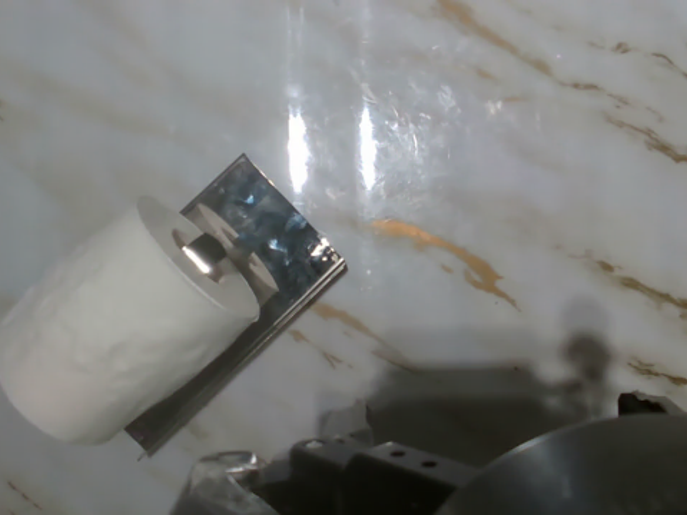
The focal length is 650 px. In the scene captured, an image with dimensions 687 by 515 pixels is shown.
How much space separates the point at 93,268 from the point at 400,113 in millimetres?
212

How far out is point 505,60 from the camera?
418 mm

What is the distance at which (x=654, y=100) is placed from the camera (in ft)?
1.356

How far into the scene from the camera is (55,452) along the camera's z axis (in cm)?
44.2

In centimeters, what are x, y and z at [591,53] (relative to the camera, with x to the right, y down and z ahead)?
(16.1, -13.2, 41.5)

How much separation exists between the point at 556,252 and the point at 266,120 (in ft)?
0.684

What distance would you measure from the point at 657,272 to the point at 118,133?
365 millimetres

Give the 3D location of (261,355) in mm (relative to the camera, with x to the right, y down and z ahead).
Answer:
(-54, 65, 433)

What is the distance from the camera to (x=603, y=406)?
0.421m

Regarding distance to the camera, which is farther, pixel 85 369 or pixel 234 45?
pixel 234 45

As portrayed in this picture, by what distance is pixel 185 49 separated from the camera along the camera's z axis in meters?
0.430

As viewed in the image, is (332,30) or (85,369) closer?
(85,369)

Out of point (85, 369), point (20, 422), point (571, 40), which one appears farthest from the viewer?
point (20, 422)

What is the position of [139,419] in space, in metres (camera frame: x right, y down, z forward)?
(-0.134, 0.107, 0.436)

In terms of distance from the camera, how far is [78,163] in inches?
17.18

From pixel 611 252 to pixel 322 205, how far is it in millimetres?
193

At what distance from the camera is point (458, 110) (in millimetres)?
421

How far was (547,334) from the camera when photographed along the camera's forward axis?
0.422 metres

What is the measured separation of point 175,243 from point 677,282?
31.6 cm

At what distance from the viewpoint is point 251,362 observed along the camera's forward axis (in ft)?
1.423

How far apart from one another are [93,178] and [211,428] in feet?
0.598

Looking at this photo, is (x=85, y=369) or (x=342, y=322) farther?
(x=342, y=322)

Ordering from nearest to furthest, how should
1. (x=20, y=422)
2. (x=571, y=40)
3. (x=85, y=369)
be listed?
(x=85, y=369)
(x=571, y=40)
(x=20, y=422)
